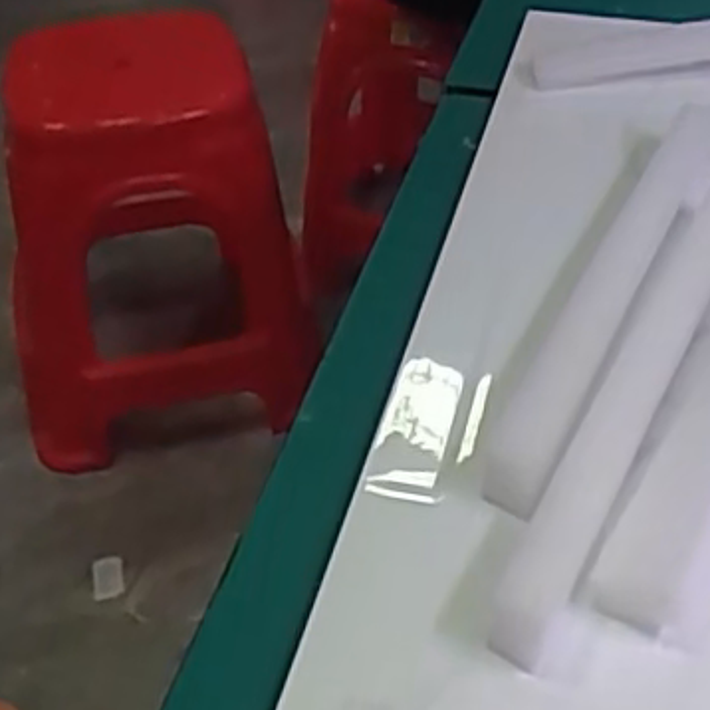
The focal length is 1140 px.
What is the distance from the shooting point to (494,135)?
0.667 meters

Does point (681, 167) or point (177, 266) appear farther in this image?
point (177, 266)

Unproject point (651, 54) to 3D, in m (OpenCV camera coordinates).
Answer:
(0.189, -0.191, 0.712)

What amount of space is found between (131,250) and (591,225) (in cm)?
153.0

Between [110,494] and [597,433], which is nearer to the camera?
[597,433]

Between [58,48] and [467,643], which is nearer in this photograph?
[467,643]

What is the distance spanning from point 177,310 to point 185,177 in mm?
585

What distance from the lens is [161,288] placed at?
1962mm

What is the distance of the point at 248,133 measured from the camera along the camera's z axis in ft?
4.823

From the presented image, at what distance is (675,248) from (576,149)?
4.40 inches

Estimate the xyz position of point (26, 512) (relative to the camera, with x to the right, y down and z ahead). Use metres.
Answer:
(-0.436, 0.208, 1.559)

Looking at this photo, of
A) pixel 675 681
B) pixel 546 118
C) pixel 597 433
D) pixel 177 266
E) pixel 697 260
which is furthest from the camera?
pixel 177 266

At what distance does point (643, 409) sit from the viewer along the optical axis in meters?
0.478

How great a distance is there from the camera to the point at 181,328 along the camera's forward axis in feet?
6.375

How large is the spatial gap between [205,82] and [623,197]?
0.915 metres

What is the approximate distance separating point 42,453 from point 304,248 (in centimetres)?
46.5

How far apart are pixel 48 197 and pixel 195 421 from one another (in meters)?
0.366

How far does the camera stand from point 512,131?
2.189 feet

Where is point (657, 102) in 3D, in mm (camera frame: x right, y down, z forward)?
(183, -153, 679)

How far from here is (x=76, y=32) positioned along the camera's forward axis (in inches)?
57.24

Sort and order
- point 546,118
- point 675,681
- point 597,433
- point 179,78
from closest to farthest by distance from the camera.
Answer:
1. point 675,681
2. point 597,433
3. point 546,118
4. point 179,78

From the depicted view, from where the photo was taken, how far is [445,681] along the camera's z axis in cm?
39.3

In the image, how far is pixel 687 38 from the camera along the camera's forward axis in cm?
71.6
